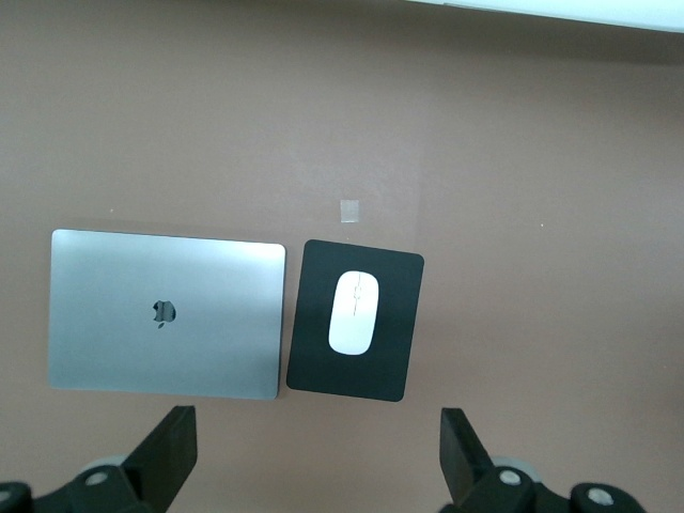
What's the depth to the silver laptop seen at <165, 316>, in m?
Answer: 0.543 metres
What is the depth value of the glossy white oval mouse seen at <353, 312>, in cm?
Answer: 56.4 centimetres
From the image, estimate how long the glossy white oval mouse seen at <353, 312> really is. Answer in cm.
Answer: 11.6 centimetres
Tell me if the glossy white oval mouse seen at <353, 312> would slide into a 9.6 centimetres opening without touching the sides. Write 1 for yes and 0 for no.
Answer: 1
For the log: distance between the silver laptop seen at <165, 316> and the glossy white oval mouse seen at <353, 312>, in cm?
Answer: 24.9 centimetres
